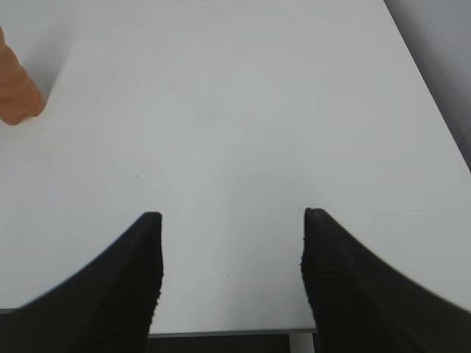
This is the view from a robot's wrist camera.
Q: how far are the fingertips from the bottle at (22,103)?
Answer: About 407 millimeters.
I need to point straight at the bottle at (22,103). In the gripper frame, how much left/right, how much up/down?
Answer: 242 millimeters left, 40 millimeters down.
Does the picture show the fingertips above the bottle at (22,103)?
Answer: No.
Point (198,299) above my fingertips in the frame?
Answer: No.
